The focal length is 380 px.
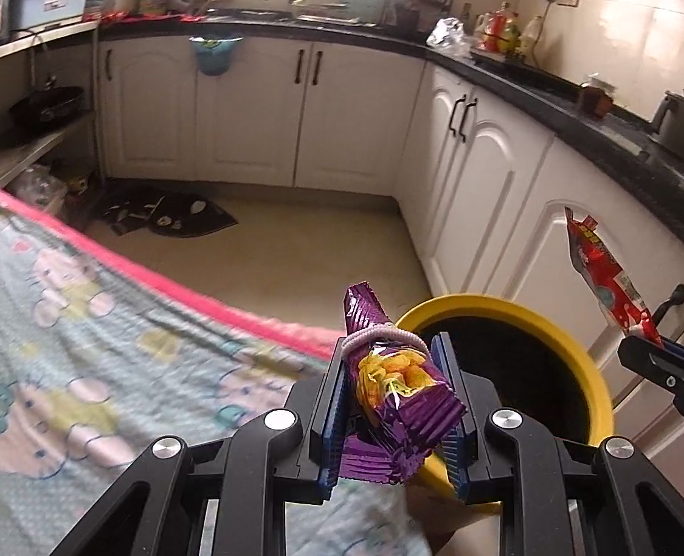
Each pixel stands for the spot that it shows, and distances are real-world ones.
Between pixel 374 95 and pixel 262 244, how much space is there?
26.93 inches

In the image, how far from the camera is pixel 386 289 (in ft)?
4.10

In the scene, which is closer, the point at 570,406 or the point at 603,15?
the point at 570,406

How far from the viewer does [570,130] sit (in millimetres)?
461

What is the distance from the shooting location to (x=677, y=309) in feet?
0.98

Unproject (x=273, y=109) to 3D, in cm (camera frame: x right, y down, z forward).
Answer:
(-26.7, -61.2, 127.1)

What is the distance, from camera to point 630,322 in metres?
0.16

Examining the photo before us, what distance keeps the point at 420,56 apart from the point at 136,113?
110.5cm

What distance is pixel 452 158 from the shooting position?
98.4cm

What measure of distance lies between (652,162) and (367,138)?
3.708 ft

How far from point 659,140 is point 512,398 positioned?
0.73m

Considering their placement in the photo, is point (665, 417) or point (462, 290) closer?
point (665, 417)

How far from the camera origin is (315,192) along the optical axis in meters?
1.52

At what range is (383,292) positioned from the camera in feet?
4.06

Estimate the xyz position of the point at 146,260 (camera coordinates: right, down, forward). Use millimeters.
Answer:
(-682, -53, 1179)

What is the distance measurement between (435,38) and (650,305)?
1276mm

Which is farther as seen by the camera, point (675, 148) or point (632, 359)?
point (675, 148)

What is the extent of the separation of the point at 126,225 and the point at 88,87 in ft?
1.92

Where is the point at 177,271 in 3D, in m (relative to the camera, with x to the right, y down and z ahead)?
(-0.552, -0.017, 1.167)

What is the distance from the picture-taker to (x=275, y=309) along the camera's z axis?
1122 millimetres

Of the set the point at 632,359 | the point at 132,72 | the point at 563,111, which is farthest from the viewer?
the point at 132,72

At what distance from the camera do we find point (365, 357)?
0.10 metres

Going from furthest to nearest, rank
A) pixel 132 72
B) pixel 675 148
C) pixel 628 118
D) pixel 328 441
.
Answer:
pixel 132 72
pixel 628 118
pixel 675 148
pixel 328 441
